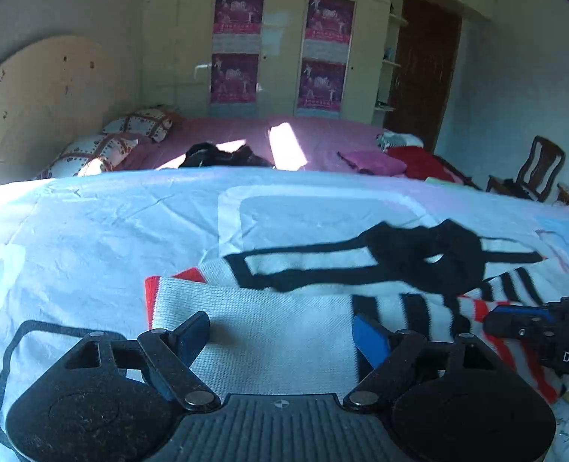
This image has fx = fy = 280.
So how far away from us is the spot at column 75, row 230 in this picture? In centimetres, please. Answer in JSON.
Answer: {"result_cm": 23.4}
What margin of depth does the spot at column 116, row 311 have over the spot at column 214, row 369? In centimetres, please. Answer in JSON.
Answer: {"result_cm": 3.3}
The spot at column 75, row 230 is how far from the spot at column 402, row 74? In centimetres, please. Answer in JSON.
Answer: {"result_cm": 330.1}
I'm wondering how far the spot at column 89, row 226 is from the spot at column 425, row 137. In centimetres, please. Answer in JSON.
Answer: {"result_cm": 360.1}
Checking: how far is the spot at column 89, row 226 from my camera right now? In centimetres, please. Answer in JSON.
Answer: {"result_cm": 24.2}
